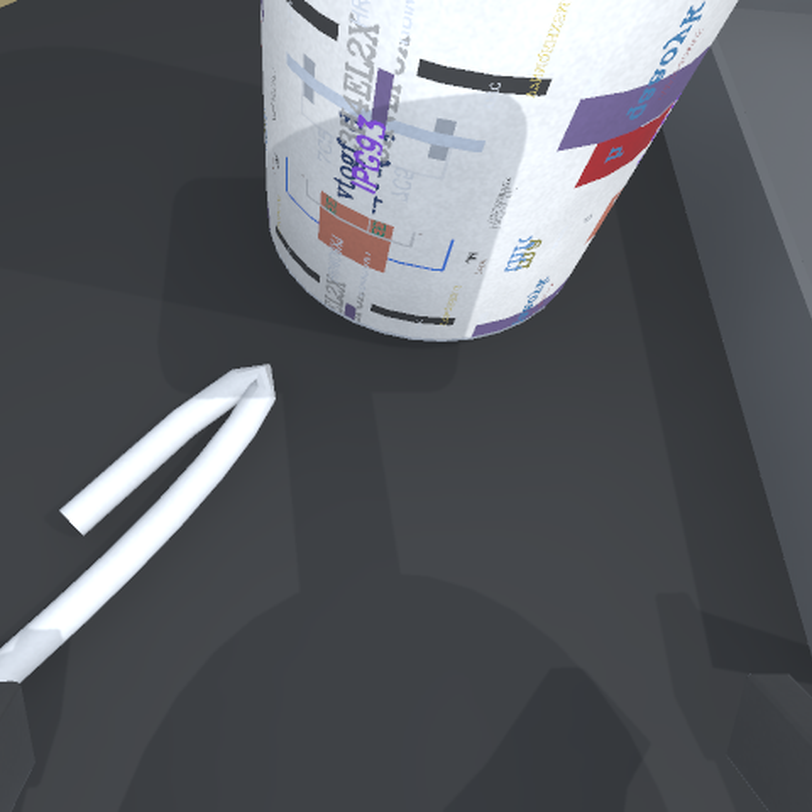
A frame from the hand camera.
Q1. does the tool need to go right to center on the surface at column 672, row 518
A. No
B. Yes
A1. B

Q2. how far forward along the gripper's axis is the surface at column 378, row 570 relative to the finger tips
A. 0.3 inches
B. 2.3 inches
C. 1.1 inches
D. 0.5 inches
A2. C

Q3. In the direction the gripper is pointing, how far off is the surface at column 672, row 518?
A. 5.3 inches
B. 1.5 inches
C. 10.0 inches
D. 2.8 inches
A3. B

